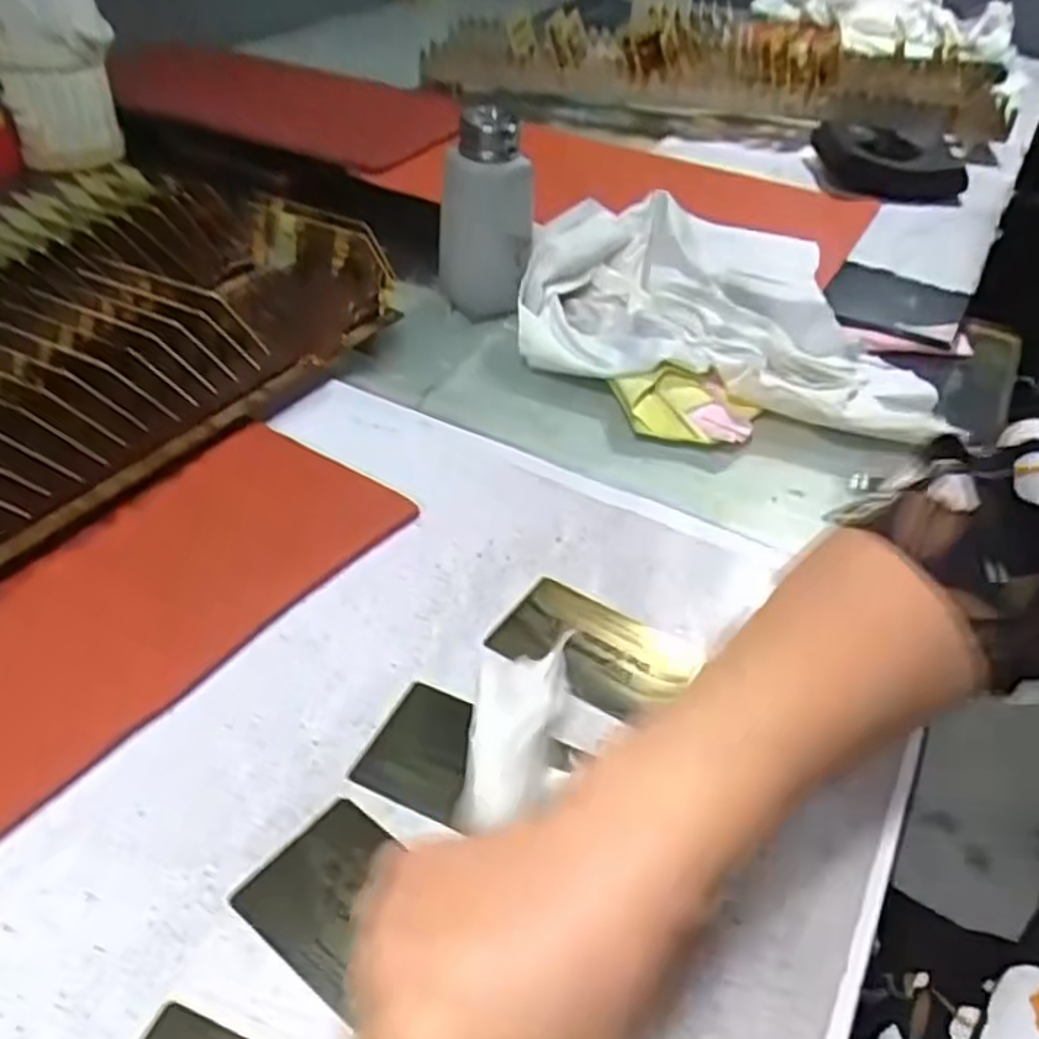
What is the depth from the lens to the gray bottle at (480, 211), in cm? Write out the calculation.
Edges: (490, 103), (483, 320)
Real size across the line of sight ≈ 14.4 cm
Size in the image = √((490 - 483)² + (320 - 103)²) = 217 px
Focal length ≈ 880 px
Depth = focal length × real size / size in the image = 880 × 14.4 / 217 = 58.4 cm
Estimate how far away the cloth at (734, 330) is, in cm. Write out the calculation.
Edges: (518, 300), (933, 385)
Real size across the line of sight ≈ 28.3 cm
Size in the image = √((933 - 518)² + (385 - 300)²) = 424 px
Depth = focal length × real size / size in the image = 880 × 28.3 / 424 = 58.7 cm
